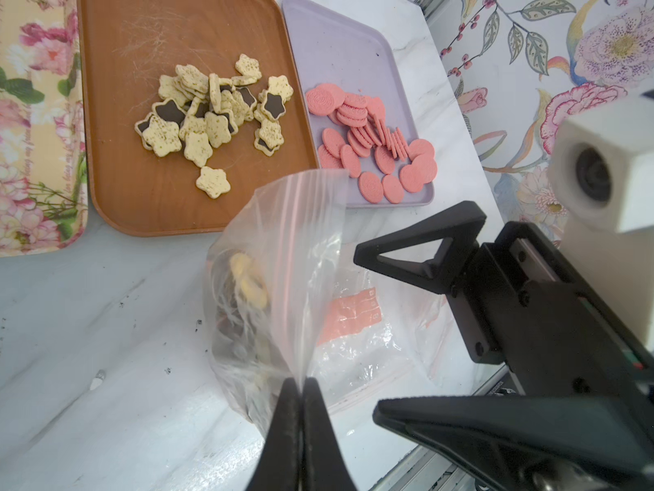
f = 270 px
### Estimate the camera's range to the spot at (599,357). Use millimetres.
~111 mm.

### Tell me: the spot at (422,23) or the spot at (141,30), which is nearer the camera?
The spot at (141,30).

### How far away from the viewer does the spot at (603,444) sit, in millimetres?
~90 mm.

### In this picture, how far from the camera is the spot at (569,339), in millimetres?
~120 mm.

### I'd like the distance from the camera to the spot at (103,272). Use millimetres.
~194 mm.

